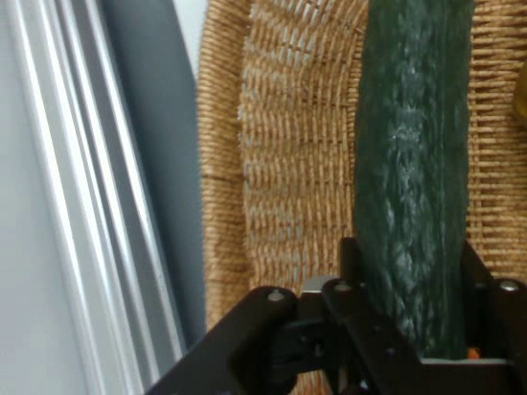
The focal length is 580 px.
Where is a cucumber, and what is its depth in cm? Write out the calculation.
Location: (412, 114)
Endpoints: (356, 144), (467, 146)
Apparent size = sqrt((467 - 356)^2 + (146 - 144)^2) = 111 px
True size ≈ 3.0 cm
Depth = focal length * true size / apparent size = 580 * 3.0 / 111 = 15.7 cm
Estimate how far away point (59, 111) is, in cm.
51.9
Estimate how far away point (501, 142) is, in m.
0.259
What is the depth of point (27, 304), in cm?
47.4
